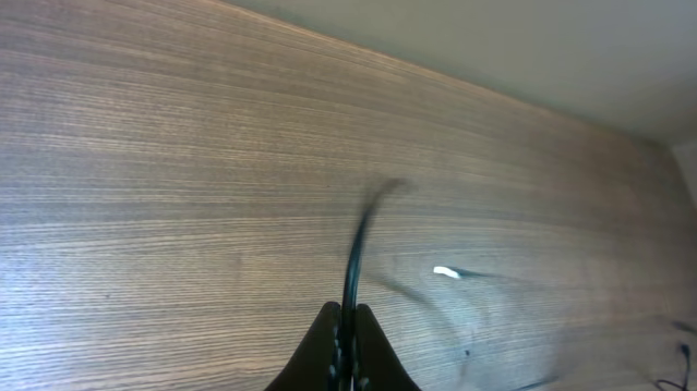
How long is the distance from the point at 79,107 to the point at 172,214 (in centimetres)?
11.6

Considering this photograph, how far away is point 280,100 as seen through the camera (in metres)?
0.386

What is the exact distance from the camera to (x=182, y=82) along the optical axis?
1.112 ft

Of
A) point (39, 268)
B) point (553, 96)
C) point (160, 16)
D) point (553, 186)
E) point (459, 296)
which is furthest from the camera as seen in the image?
point (553, 96)

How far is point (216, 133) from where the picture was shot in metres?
0.339

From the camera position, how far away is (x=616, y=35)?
517 millimetres

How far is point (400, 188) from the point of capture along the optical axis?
42.7 centimetres

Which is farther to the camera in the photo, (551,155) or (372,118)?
(551,155)

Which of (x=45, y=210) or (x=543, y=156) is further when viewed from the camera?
(x=543, y=156)

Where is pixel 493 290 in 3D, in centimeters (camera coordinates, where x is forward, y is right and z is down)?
(44.6, 18.4, 12.0)

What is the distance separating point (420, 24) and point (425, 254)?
0.980 feet

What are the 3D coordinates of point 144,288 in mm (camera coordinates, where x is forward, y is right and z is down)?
(271, -157, 71)

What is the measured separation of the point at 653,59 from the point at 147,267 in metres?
0.787

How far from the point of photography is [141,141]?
0.997 ft

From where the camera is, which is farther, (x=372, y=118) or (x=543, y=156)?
(x=543, y=156)

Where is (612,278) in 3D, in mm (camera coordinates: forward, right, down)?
(588, 445, 140)

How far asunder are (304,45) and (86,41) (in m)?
0.219

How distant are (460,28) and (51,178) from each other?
1.584 feet

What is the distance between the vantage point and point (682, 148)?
929mm

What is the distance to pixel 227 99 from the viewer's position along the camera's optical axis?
0.355 metres

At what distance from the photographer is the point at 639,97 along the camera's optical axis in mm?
692

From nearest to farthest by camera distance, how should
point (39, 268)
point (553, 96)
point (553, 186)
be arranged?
point (39, 268) < point (553, 186) < point (553, 96)

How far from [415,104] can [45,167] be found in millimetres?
406
